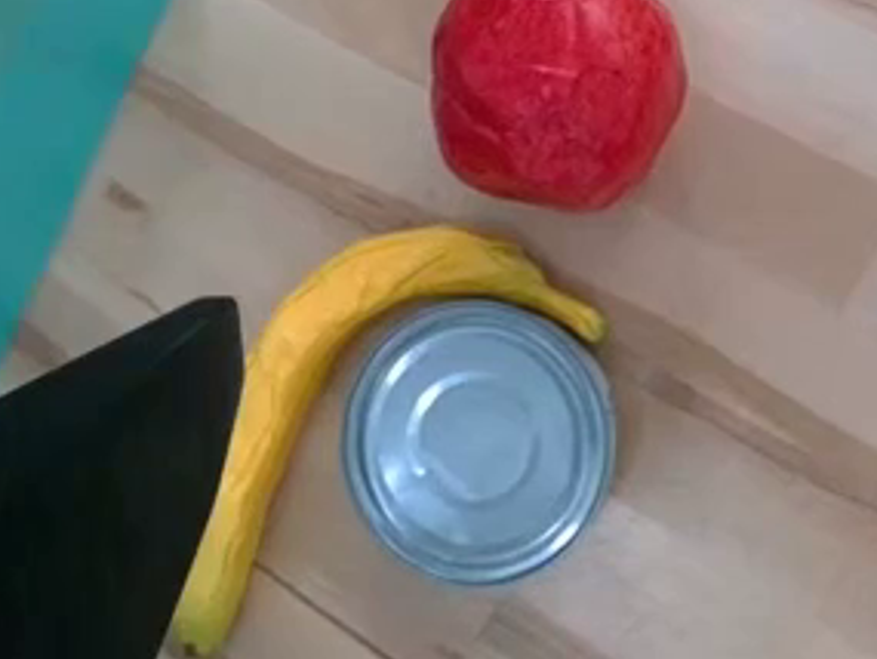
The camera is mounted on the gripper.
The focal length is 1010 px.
**Should I tell a person facing the camera to turn to their right from the banana to find the red ball-shaped fruit at (561, 75)?**
No

**After a 90-degree clockwise rotation of the image, is the red ball-shaped fruit at (561, 75) positioned below or above the banana?**
Below

**If this picture were rotated 90 degrees counterclockwise, which of the banana or the red ball-shaped fruit at (561, 75) would be further left?**
The red ball-shaped fruit

